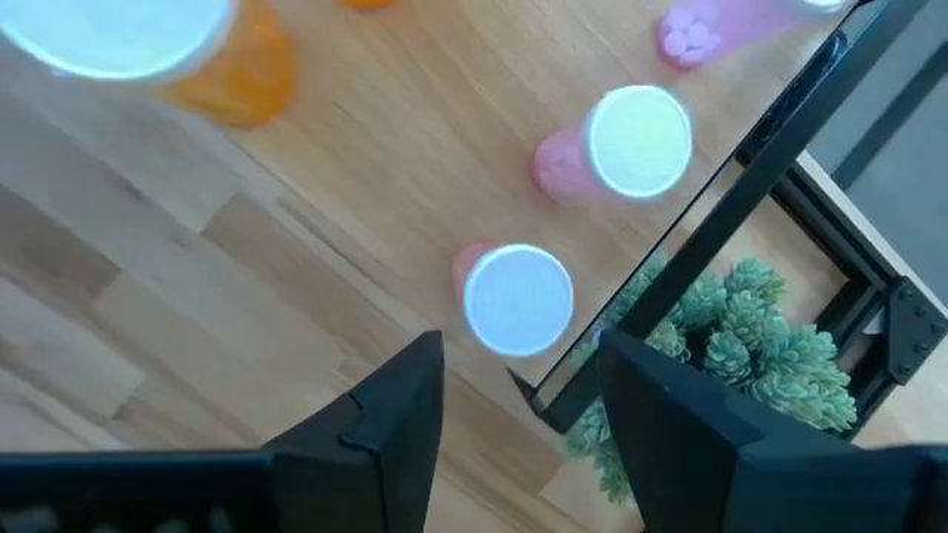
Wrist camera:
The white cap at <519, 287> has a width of 2.6 cm.
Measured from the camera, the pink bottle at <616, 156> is 11.3 cm away.
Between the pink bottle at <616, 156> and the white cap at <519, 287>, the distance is 3.9 cm.
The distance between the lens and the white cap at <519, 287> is 11.3 cm.
